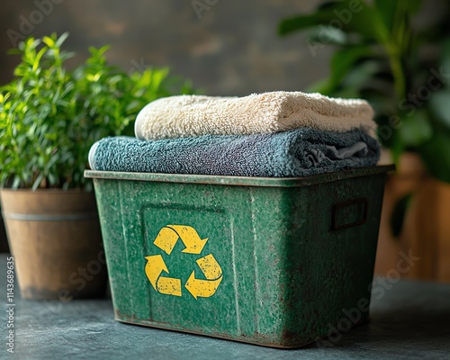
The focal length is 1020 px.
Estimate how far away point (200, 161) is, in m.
1.414
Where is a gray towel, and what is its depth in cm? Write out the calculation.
Pixel: (240, 155)
Opposite edges: (89, 157), (378, 152)
Size in the image = sqrt((378 - 89)^2 + (157 - 152)^2) = 289 px
True size: about 40.2 cm
Depth = focal length * true size / size in the image = 1020 * 40.2 / 289 = 141.9 cm
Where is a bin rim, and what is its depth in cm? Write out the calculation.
Pixel: (241, 178)
Opposite edges: (85, 175), (392, 170)
Size in the image = sqrt((392 - 85)^2 + (175 - 170)^2) = 307 px
True size: about 42.4 cm
Depth = focal length * true size / size in the image = 1020 * 42.4 / 307 = 140.9 cm
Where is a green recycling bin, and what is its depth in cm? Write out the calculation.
Pixel: (241, 252)
Opposite edges: (106, 247), (373, 255)
Size in the image = sqrt((373 - 106)^2 + (255 - 247)^2) = 267 px
True size: about 38.0 cm
Depth = focal length * true size / size in the image = 1020 * 38.0 / 267 = 145.2 cm
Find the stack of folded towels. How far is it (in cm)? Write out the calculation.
Pixel: (246, 137)
Opposite edges: (92, 148), (375, 131)
Size in the image = sqrt((375 - 92)^2 + (148 - 131)^2) = 284 px
True size: about 39.9 cm
Depth = focal length * true size / size in the image = 1020 * 39.9 / 284 = 143.3 cm
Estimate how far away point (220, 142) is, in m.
1.405
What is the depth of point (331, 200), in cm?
143.8
